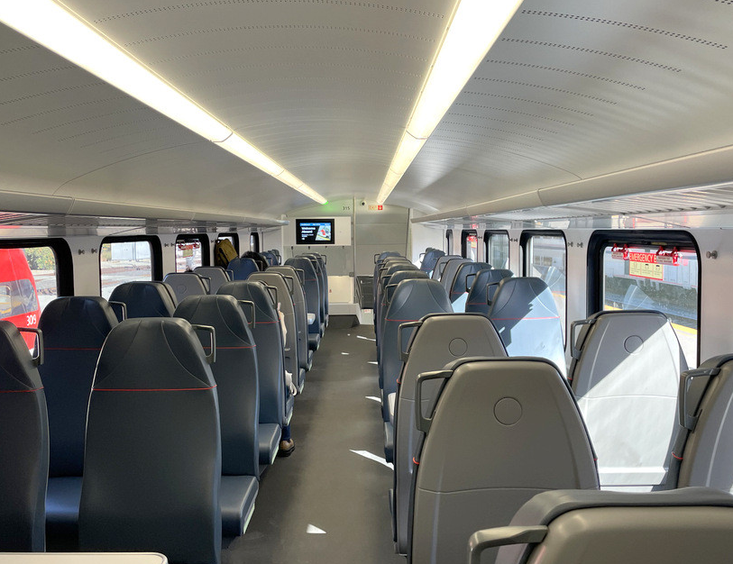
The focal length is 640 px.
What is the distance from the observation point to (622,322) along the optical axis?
3620 millimetres

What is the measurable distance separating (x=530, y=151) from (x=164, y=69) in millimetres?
2933

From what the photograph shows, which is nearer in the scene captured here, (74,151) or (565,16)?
(565,16)

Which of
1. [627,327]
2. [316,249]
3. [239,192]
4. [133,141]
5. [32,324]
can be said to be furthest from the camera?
[316,249]

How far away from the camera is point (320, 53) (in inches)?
131

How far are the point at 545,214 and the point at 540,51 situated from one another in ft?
11.7

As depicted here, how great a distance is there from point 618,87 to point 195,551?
2.86m

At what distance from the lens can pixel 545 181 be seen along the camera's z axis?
576 centimetres

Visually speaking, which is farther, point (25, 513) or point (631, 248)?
point (631, 248)

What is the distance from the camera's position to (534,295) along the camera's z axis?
18.1 feet

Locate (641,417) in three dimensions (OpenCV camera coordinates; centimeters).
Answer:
(162, 80, 380)

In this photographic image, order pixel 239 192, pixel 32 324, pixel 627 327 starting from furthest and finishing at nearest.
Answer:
pixel 239 192
pixel 32 324
pixel 627 327

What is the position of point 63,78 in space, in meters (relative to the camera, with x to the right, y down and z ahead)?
(-1.41, -0.95, 2.95)

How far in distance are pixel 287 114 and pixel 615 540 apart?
4417mm

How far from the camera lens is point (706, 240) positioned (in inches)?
187

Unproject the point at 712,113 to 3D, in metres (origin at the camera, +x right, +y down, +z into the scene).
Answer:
(1.44, -0.70, 2.66)

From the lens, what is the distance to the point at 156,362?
296 cm

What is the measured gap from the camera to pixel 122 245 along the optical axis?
28.9ft

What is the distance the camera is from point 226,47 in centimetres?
305

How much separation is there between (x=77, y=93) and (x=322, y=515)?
3.38 metres

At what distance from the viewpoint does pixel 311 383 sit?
367 inches

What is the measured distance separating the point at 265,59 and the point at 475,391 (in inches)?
83.8

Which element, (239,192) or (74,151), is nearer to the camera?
(74,151)
